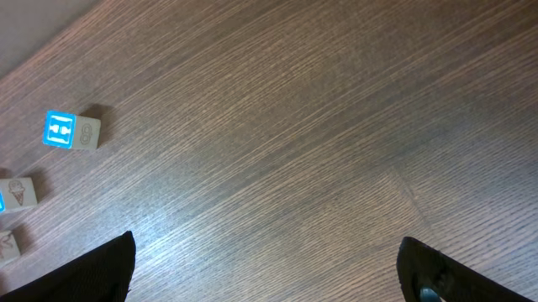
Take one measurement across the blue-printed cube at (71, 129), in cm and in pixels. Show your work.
Actual size ≈ 3.0 cm
Edge pixels: (69, 148), (74, 115)
Apparent size = √((74 - 69)² + (148 - 115)²) = 33 px
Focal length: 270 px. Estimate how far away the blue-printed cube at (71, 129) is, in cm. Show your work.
Depth = focal length · actual size / apparent size = 270 · 3.0 / 33 = 24.5 cm
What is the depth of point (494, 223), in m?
0.21
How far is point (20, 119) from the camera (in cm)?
28.1
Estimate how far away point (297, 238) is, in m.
0.23
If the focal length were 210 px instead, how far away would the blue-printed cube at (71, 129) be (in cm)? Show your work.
Depth = focal length · actual size / apparent size = 210 · 3.0 / 33 = 19.1 cm
